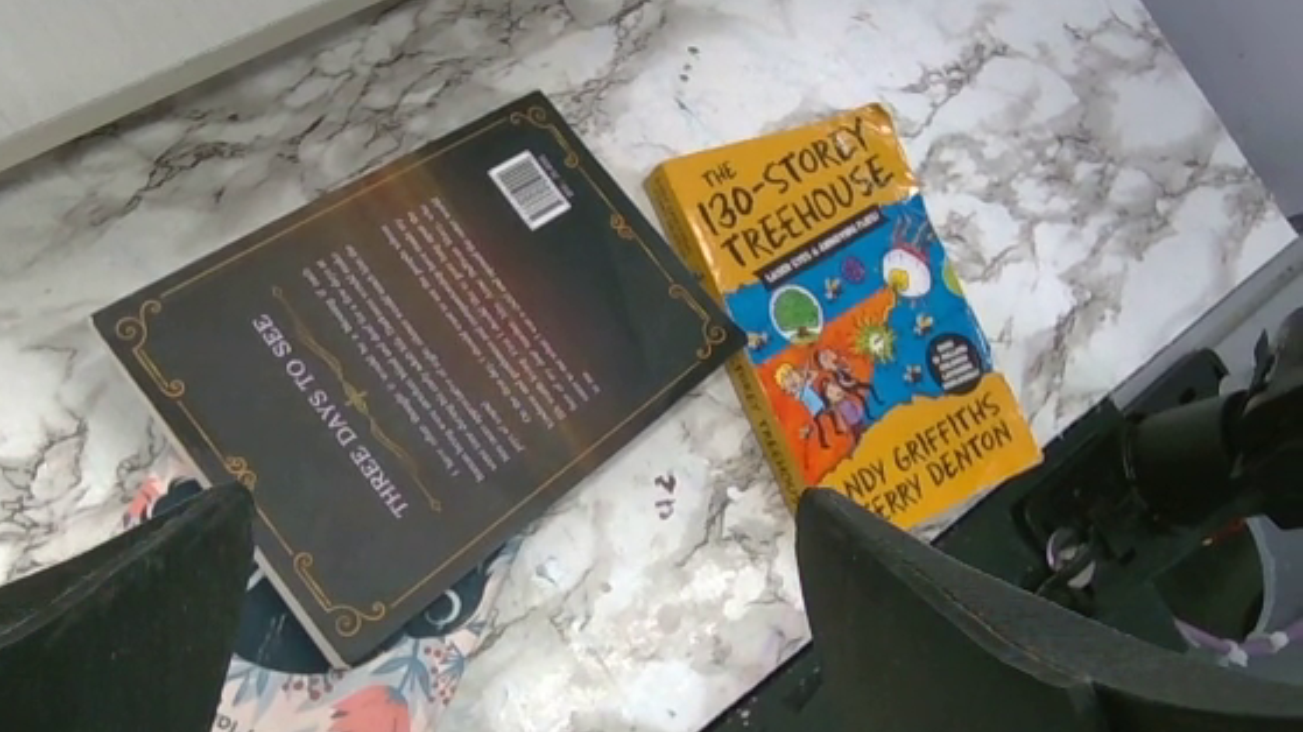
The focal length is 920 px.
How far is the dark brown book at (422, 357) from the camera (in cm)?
34.4
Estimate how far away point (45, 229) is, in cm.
34.1
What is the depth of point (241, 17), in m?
0.322
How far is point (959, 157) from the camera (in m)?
0.523
